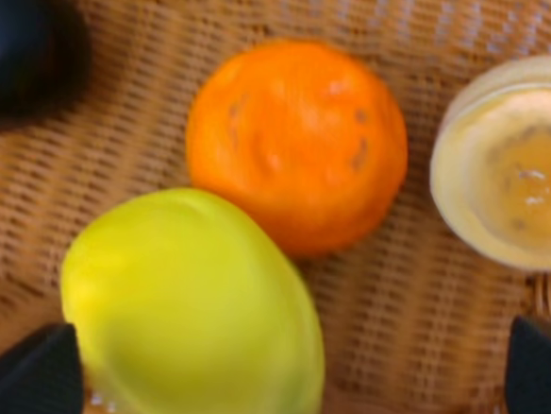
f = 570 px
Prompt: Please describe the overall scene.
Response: A round orange fruit and a rounded yellow object rest on a tan woven surface. A pale round object is partly visible at the right, and a dark object is partly visible at the upper left. Dark gripper tips appear in the lower corners, and the image is somewhat blurry.

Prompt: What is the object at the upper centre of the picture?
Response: It is a round orange fruit.

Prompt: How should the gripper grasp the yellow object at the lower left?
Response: Gently, from opposite sides.

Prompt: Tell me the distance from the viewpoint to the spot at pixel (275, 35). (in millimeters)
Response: 248 mm

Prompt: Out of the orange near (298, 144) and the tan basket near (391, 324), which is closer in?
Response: The orange

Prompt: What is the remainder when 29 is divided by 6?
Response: The remainder is 5.

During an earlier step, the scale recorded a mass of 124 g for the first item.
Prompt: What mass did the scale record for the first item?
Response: The scale recorded a mass of 124 g.

